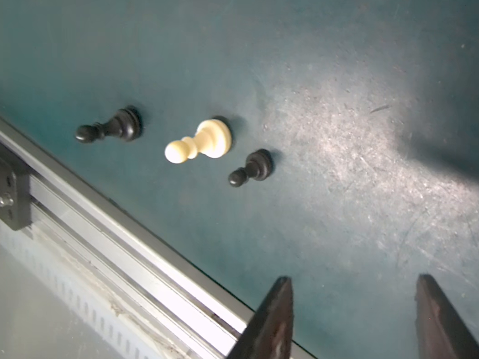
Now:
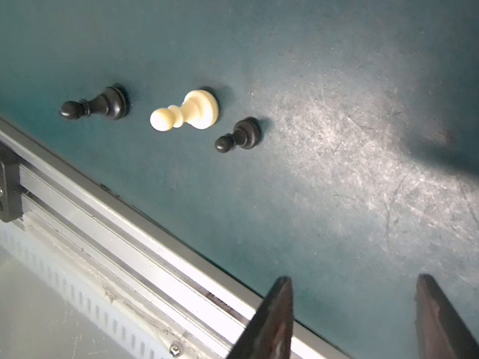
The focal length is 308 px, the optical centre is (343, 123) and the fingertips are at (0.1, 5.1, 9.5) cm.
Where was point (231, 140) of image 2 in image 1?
[244, 174]
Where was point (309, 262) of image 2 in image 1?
[316, 294]
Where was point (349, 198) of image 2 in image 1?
[359, 235]
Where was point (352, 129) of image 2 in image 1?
[364, 169]
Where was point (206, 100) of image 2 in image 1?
[219, 131]
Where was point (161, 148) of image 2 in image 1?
[173, 171]
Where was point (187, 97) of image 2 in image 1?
[200, 127]
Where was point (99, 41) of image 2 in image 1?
[114, 64]
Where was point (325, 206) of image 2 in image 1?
[334, 241]
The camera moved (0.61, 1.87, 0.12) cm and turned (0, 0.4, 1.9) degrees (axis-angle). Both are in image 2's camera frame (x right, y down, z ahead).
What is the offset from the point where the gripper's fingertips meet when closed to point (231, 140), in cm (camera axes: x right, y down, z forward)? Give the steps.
Same point in image 1: (244, 174)
Lens distortion: small
Without the rotation = (244, 174) rotated by (0, -0.4, -1.9) degrees = (243, 177)
Parallax in y = 177 - 140 = 37 px
Pixels from centre = 177 - 123 = 54 px
Depth = (focal length · move down - pixels from centre · move ahead) / parallax = (308 · 1.87 - 54 · 0.12) / 37 = (575.96 - 6.48) / 37 = 569.48 / 37 = 15.4 cm
Right of the camera = (x - centre x) · depth / focal length = (231 - 343) · 15.4 / 308 = -5.6 cm
Down from the camera = (y - centre y) · depth / focal length = (140 - 123) · 15.4 / 308 = 0.9 cm
From the fingertips = (right, down, depth) - fingertips = (-5.6, 0.9, 15.4) - (0.1, 5.1, 9.5) = (-5.7, -4.2, 5.9) cm
Between the fingers? no
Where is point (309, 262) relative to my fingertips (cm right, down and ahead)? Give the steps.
Same point in image 1: (316, 294)
Lens distortion: small, but non-square pixels can throw off triangulation
Depth ≈ 18.3 cm
Right of the camera ≈ -2.0 cm
Down from the camera ≈ 7.8 cm
From the fingertips = (right, down, depth) - fingertips = (-2.0, 7.8, 18.3) - (0.1, 5.1, 9.5) = (-2.1, 2.7, 8.8) cm
Between the fingers? no
